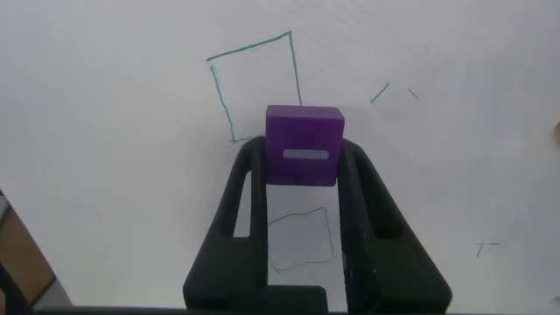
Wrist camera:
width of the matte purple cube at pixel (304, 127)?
2.9 cm

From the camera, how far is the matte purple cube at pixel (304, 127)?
10.6 cm

